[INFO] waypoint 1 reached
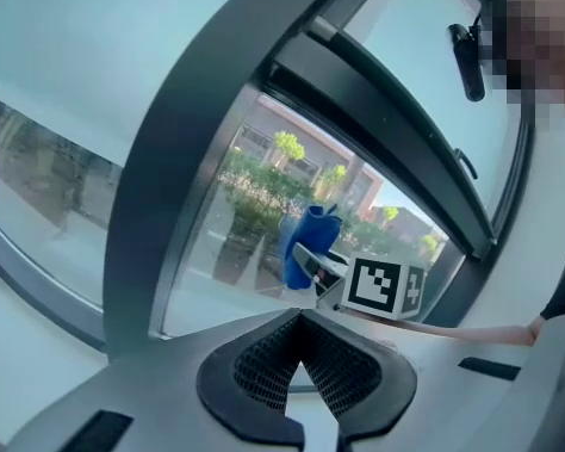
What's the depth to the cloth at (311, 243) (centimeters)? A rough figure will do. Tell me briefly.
Close to 28cm.

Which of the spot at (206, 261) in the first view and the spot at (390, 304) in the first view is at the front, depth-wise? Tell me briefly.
The spot at (390, 304) in the first view, I think.

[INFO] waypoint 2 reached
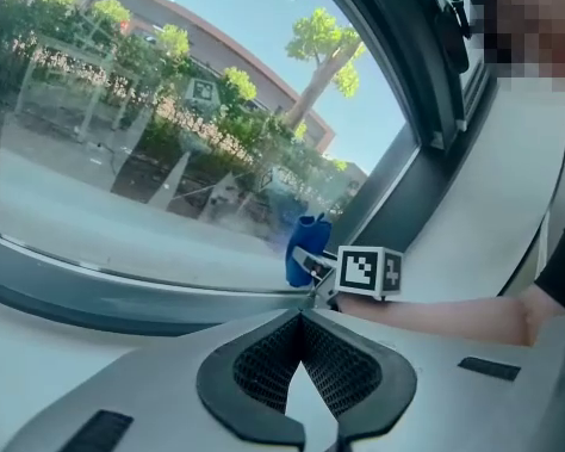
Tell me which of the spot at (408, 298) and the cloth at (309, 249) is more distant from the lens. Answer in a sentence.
The farther one is the spot at (408, 298).

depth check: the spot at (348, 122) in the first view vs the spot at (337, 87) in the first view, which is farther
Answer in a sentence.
The spot at (348, 122) in the first view, it's more distant.

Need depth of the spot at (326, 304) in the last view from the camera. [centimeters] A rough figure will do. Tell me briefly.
About 25cm.

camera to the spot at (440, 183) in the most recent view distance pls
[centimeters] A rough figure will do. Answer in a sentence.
I'd estimate 37cm.

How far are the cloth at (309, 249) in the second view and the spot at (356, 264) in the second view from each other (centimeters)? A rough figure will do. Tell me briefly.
Somewhere around 12cm.

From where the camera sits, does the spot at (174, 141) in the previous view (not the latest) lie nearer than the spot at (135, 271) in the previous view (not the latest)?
Yes.

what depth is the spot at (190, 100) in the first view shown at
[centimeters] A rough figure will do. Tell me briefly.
Roughly 15cm.

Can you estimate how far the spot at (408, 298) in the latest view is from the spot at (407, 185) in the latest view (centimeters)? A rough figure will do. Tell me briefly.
Around 31cm.

